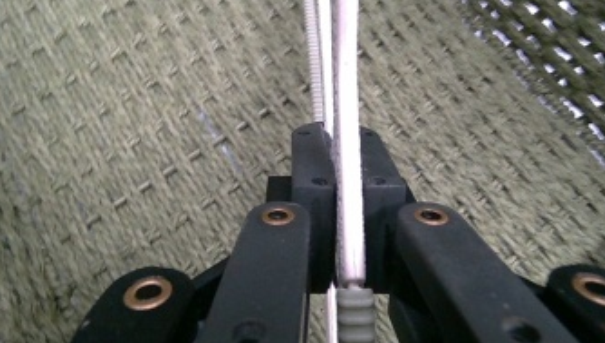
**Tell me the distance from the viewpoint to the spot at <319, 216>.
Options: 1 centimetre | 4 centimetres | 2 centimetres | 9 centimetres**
9 centimetres

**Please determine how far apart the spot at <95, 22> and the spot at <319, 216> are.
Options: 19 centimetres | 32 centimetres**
19 centimetres

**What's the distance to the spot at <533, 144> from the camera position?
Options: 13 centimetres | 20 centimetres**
20 centimetres

